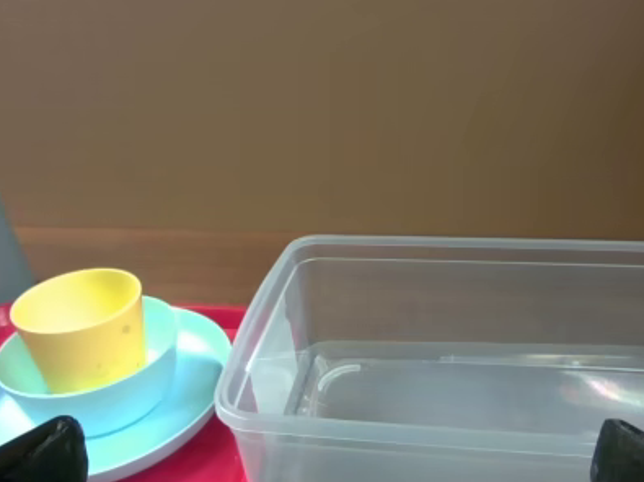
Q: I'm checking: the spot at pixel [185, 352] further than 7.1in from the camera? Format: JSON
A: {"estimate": true}
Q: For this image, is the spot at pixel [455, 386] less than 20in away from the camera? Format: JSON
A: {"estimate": true}
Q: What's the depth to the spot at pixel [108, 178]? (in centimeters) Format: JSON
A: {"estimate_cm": 65.1}
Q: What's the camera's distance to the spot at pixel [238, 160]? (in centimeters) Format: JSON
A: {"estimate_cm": 61.3}
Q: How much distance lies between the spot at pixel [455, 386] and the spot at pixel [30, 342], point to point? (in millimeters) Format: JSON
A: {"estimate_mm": 277}
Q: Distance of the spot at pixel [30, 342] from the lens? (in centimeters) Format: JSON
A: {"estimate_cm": 31.0}
